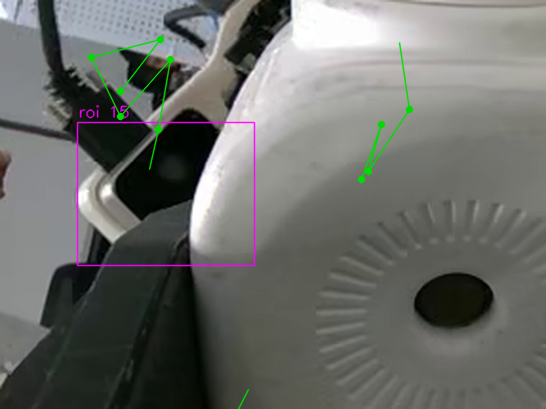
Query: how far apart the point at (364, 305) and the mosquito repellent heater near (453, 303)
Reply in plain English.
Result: The estimated distance from the mosquito repellent heater near (453, 303) to the point at (364, 305) is 10 mm.
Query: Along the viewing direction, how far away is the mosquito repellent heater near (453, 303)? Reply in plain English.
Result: The depth of the mosquito repellent heater near (453, 303) is 78 mm.
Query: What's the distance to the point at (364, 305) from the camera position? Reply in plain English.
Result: From where the picture was taken, the point at (364, 305) is about 78 mm away.
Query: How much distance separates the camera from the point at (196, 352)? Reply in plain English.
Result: The picture puts the point at (196, 352) at a depth of 84 mm.
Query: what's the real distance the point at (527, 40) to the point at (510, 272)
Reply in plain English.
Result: From the point at (527, 40) to the point at (510, 272) it is 23 mm.
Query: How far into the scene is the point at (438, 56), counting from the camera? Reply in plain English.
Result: Looking through the camera, the point at (438, 56) is about 69 mm away.
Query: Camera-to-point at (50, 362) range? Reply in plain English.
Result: Relative to the camera, the point at (50, 362) sits at a depth of 69 mm.
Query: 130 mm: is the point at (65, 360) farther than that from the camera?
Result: No
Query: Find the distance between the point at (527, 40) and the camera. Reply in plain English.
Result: Measured from the camera, the point at (527, 40) is 67 mm away.
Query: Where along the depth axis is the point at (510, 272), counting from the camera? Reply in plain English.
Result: The point at (510, 272) lies at roughly 74 mm from the camera.
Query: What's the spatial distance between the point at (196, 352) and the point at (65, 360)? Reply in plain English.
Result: The straight-line distance between the point at (196, 352) and the point at (65, 360) is 19 mm.
